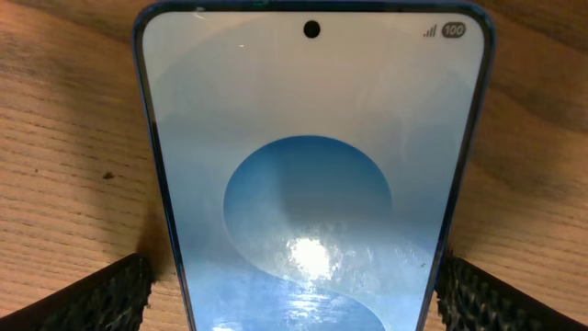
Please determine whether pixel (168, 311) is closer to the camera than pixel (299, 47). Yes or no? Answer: No.
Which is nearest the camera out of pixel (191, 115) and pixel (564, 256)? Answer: Pixel (191, 115).
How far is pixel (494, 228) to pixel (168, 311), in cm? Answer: 11.3 cm.
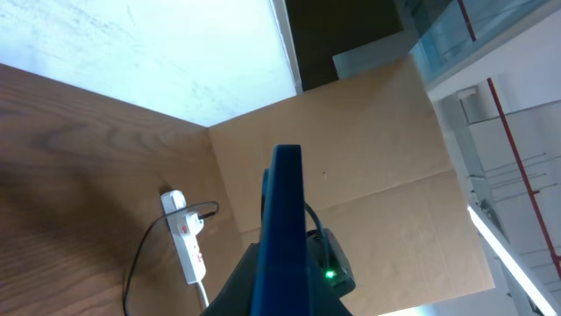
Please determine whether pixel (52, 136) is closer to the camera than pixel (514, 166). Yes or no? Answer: Yes.
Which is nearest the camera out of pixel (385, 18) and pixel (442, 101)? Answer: Pixel (385, 18).
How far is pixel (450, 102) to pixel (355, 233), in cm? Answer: 255.8 cm.
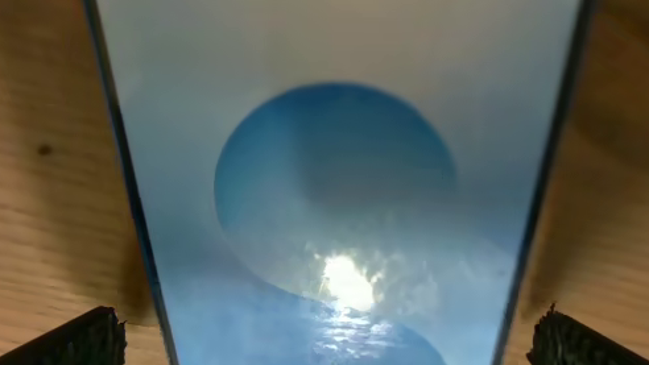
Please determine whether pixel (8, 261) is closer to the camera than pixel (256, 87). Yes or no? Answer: No.
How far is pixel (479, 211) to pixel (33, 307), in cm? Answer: 10.4 cm.
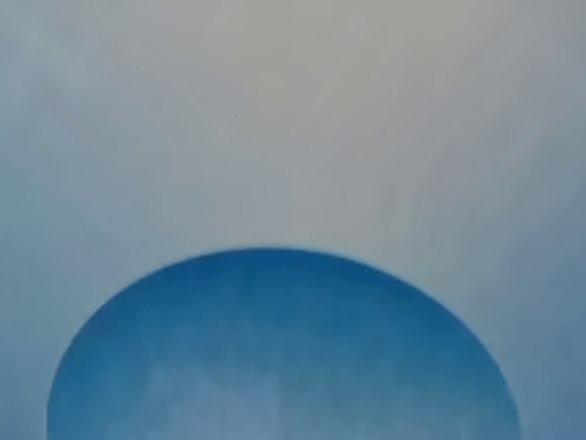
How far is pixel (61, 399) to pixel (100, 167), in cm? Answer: 2.2 cm.
